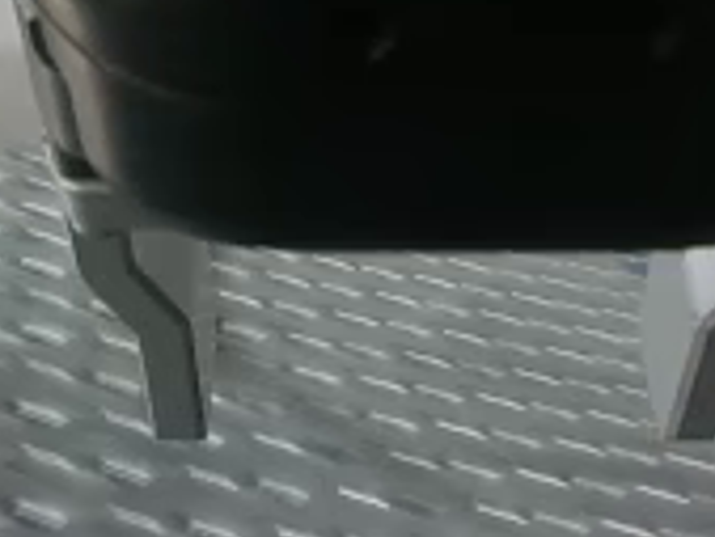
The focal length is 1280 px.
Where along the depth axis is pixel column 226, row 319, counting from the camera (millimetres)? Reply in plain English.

Estimated at 275 mm.

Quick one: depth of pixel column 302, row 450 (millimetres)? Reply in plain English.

It's about 239 mm away.

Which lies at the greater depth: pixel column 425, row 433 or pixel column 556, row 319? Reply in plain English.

Looks like pixel column 556, row 319.

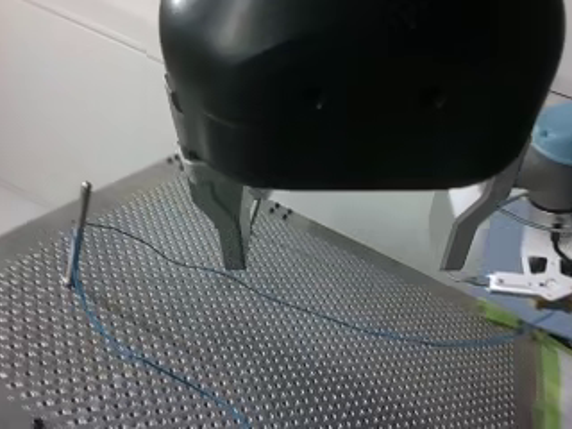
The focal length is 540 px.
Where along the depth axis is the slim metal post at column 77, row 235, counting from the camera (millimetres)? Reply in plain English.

Estimated at 695 mm.

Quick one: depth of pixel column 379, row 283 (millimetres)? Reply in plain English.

It's about 991 mm away.

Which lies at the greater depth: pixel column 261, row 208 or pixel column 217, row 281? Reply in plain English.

Looks like pixel column 261, row 208.

